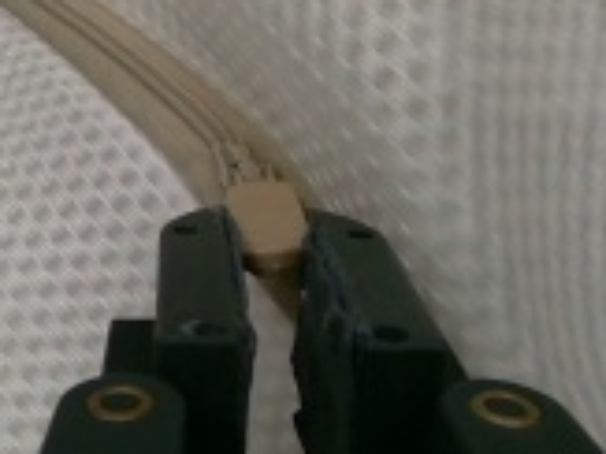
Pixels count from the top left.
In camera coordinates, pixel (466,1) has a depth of 0.100 metres.
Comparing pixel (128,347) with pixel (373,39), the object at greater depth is pixel (373,39).
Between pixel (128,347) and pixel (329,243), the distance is 0.026 metres.
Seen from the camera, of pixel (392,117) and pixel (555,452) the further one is pixel (392,117).
